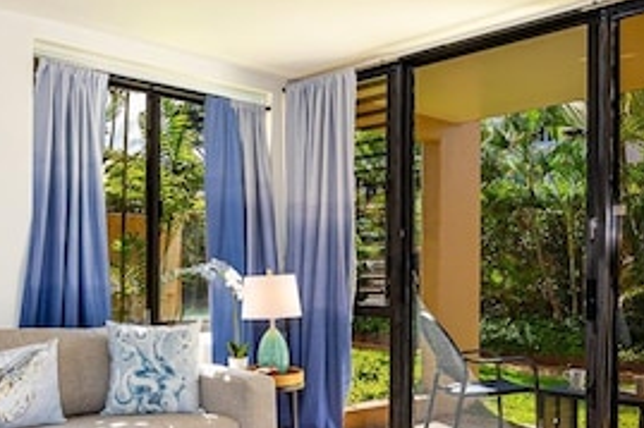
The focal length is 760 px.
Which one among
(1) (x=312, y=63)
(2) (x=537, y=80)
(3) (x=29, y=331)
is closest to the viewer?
(3) (x=29, y=331)

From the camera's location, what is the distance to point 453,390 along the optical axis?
4.54 m

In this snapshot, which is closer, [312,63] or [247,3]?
[247,3]

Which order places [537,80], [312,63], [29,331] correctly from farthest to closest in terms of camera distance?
[312,63]
[537,80]
[29,331]

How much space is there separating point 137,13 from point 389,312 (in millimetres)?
2253

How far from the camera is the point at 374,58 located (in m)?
4.93

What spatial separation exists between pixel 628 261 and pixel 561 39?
121 cm

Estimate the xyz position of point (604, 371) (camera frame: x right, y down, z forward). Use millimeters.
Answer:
(1365, 775, 3697)

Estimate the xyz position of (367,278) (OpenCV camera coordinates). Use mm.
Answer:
(286, 430, 4935)

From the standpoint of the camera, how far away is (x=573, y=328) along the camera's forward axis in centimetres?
391

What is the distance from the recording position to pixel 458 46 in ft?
14.8

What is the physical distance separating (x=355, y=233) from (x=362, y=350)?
2.52ft

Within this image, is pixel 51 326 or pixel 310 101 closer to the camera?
pixel 51 326

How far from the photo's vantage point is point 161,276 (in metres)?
4.77

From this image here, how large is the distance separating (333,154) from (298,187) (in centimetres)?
35

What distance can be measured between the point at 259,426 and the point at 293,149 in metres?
2.27

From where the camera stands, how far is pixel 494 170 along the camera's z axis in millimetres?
4465

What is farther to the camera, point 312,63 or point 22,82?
point 312,63

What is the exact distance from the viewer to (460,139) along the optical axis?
468 cm

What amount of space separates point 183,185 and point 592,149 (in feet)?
8.20

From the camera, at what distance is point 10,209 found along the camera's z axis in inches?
157

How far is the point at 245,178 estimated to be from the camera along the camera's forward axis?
510 centimetres

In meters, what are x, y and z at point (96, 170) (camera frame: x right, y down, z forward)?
(-1.27, -0.23, 4.30)
